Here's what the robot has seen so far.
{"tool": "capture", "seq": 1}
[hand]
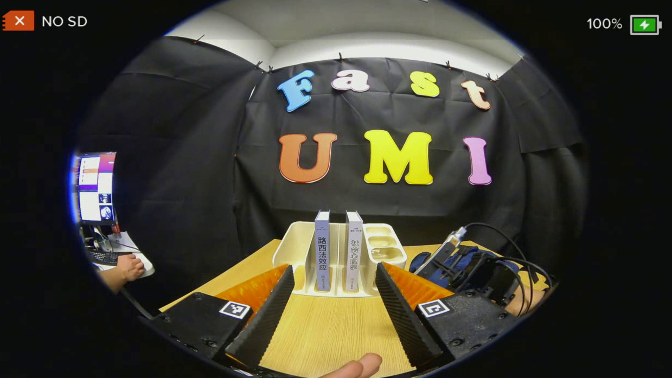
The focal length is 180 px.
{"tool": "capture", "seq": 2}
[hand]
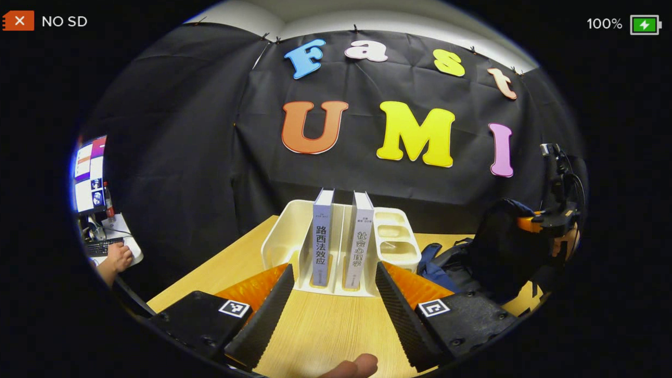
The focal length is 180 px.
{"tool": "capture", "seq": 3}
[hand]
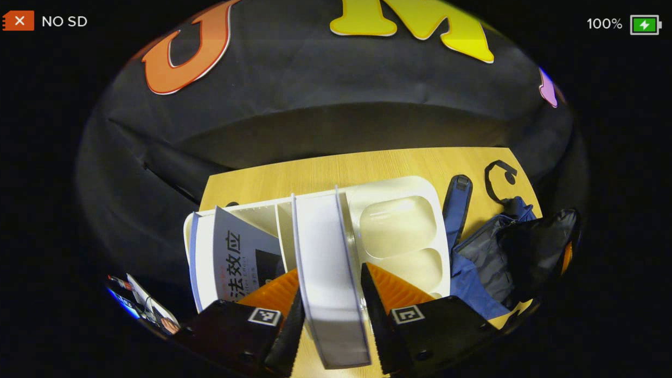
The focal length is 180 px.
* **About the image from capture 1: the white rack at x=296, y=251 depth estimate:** 22 in
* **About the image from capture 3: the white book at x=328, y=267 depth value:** 4 in
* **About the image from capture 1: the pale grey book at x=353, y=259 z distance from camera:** 16 in
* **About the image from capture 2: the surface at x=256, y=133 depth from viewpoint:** 29 in
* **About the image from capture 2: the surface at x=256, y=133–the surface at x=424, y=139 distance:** 31 in
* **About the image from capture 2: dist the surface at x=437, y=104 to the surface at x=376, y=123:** 13 in
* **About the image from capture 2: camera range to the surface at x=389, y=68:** 24 in
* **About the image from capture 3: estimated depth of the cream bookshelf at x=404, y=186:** 8 in
